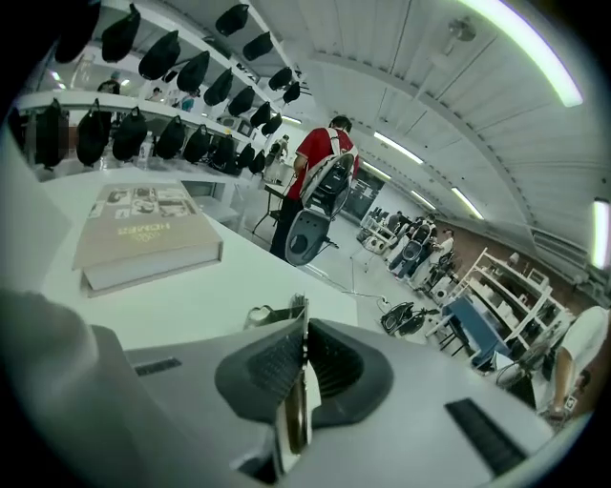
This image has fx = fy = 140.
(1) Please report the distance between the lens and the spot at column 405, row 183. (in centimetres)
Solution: About 384.0 centimetres
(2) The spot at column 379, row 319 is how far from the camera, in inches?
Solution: About 58.6 inches
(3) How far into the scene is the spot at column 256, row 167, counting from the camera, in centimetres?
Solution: About 134.3 centimetres
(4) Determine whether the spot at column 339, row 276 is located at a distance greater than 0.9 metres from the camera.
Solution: Yep
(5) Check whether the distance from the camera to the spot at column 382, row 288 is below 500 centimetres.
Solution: Yep
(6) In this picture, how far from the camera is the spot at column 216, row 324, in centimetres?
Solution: About 12.0 centimetres
